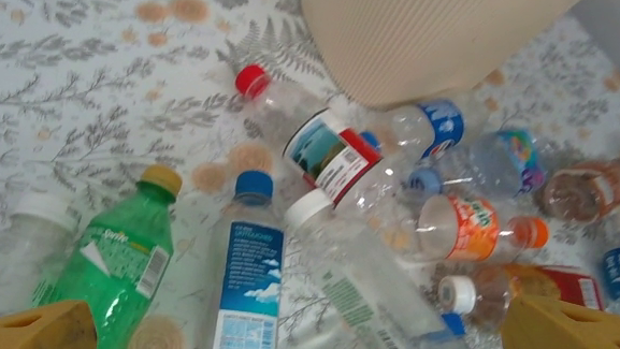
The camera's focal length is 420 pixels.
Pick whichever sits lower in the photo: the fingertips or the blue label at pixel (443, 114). The fingertips
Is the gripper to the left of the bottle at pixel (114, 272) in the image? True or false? False
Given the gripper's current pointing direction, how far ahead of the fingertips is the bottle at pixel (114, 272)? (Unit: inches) 5.3 inches
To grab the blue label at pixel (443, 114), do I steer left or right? Right
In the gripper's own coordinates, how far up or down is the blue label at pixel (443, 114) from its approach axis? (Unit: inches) 2.4 inches down
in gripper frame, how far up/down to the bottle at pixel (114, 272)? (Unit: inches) 3.9 inches down
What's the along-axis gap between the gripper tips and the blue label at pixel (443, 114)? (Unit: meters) 0.324 meters
